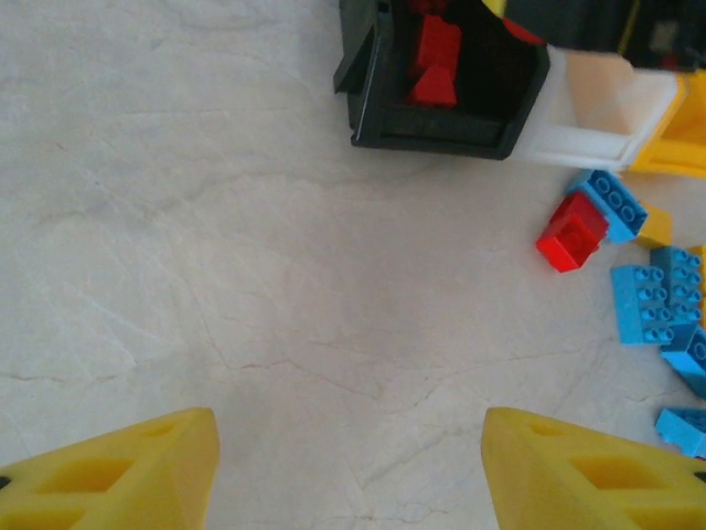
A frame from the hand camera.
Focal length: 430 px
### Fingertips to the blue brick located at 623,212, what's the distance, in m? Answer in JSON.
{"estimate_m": 0.361}

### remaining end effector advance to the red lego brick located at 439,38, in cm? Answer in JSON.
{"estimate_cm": 29.6}

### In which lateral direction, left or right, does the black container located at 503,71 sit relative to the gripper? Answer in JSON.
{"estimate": "right"}

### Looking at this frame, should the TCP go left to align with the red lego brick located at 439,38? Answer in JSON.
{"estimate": false}

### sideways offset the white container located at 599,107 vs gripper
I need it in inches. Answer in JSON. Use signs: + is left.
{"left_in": -8.5}

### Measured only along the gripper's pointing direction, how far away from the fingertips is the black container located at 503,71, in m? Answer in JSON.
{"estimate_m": 0.253}

